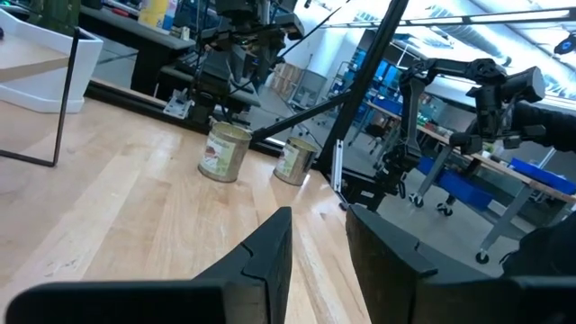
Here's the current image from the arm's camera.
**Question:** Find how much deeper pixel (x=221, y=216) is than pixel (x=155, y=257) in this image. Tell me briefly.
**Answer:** 4.8 in behind.

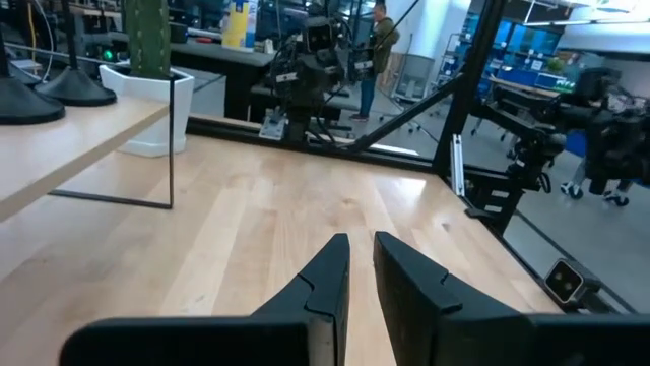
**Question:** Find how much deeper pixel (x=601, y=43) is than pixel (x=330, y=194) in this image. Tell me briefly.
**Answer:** 129.5 in behind.

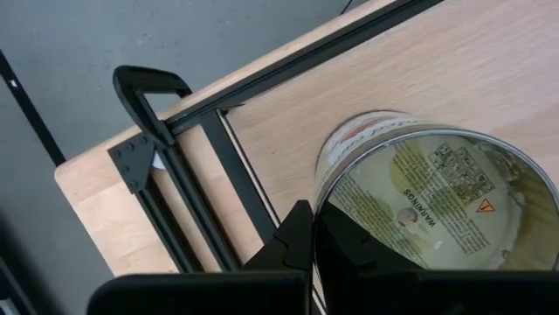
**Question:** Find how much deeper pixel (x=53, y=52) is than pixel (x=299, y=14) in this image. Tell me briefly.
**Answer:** 6.3 in behind.

